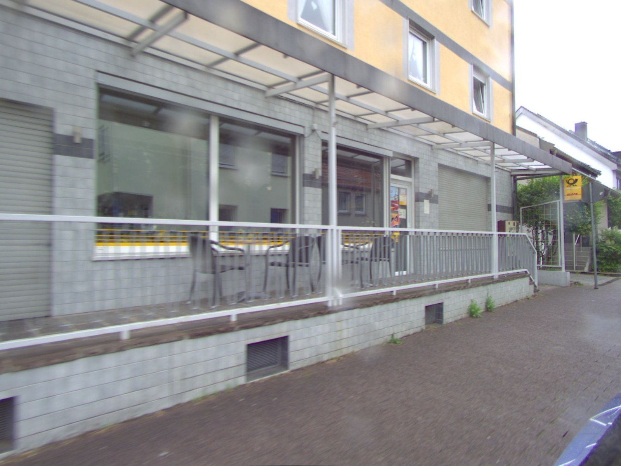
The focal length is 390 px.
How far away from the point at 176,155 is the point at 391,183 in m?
4.60

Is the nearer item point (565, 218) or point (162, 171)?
point (162, 171)

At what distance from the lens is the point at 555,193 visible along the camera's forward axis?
11853 millimetres

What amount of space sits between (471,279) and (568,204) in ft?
22.5

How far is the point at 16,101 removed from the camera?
3627 mm

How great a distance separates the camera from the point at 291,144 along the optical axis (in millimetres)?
6502

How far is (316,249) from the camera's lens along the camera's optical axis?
14.6ft

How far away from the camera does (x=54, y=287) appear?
3812mm

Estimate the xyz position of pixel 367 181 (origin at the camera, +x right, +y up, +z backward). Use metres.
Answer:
(1.23, 1.07, -8.33)

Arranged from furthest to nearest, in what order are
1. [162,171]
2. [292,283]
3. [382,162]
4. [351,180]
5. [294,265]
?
[162,171] > [351,180] > [382,162] > [292,283] > [294,265]

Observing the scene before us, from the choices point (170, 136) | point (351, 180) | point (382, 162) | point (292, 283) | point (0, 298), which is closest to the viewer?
point (0, 298)

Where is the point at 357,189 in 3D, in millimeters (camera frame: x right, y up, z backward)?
(990, 899, -8289)

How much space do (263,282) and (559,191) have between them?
1028 cm

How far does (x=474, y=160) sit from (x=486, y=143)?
2475mm

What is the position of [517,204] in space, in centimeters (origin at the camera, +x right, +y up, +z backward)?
(655, 87, -1254)

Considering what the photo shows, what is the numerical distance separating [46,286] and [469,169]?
32.4ft

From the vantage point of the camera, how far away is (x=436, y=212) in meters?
9.12

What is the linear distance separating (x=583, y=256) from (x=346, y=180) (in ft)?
43.4

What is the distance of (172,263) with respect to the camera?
463cm

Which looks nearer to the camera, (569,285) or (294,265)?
(294,265)

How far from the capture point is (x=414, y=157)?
28.8 ft

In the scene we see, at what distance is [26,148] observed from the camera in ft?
12.2
